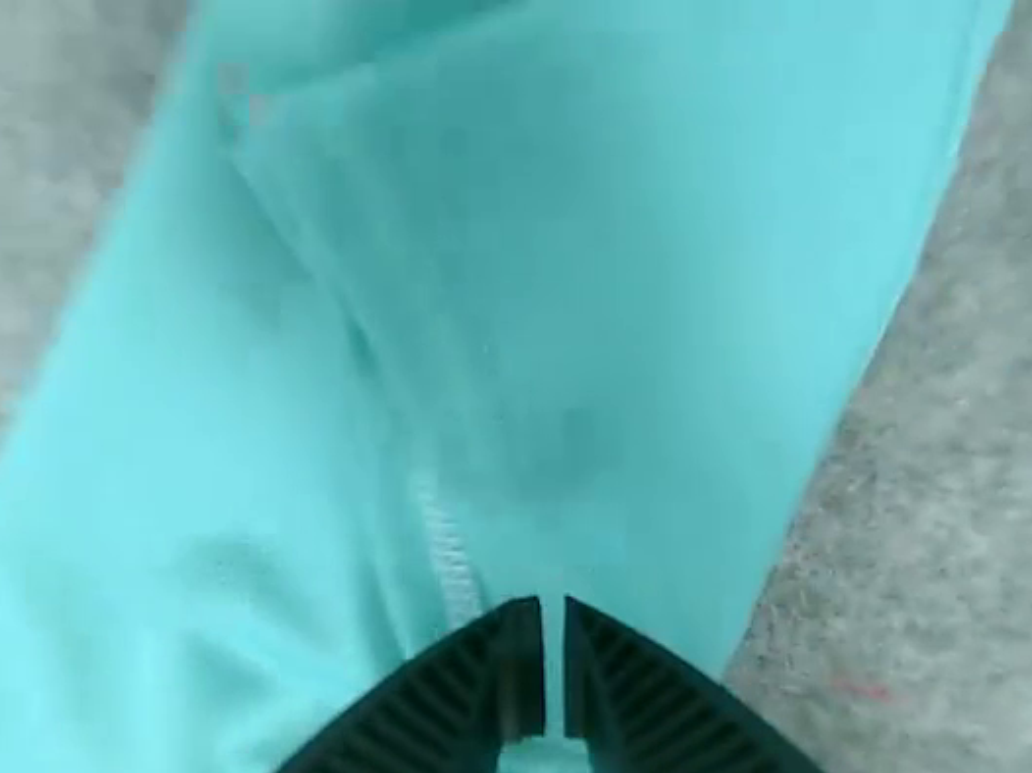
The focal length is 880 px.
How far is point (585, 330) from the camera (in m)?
0.15
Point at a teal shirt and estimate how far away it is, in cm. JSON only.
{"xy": [615, 295], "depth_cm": 14.8}
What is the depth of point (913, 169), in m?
0.15
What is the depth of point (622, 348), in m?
0.15
